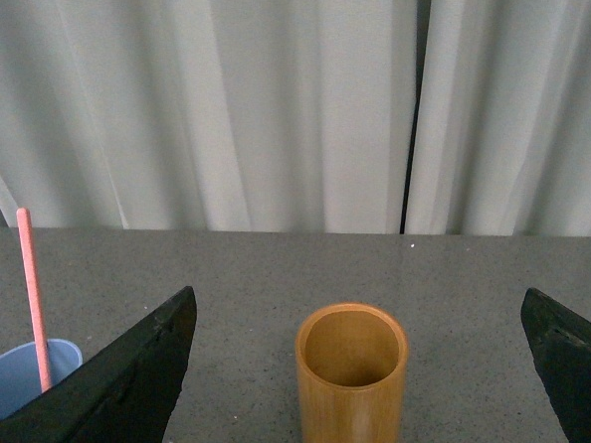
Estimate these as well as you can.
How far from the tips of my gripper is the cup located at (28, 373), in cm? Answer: about 34.2 centimeters
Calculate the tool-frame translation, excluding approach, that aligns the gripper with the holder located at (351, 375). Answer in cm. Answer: right 1.9 centimeters; down 22.2 centimeters
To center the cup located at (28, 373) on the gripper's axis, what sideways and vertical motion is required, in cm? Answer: left 24.3 centimeters; down 20.3 centimeters
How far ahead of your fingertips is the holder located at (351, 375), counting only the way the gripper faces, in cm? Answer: about 14.5 centimeters
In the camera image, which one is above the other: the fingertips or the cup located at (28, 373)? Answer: the fingertips
